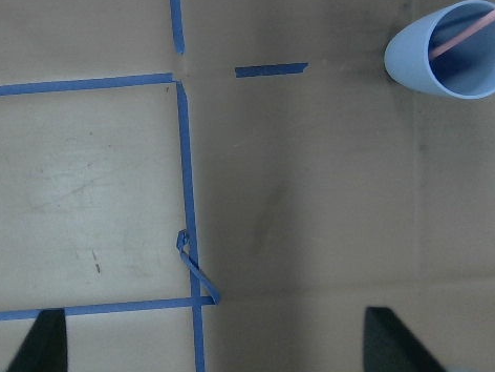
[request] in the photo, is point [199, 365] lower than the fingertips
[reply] yes
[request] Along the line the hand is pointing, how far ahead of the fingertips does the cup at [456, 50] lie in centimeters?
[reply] approximately 31 cm
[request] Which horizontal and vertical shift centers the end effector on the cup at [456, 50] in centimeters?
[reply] 25 cm right / 11 cm up
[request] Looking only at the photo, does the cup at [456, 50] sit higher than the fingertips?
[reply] yes
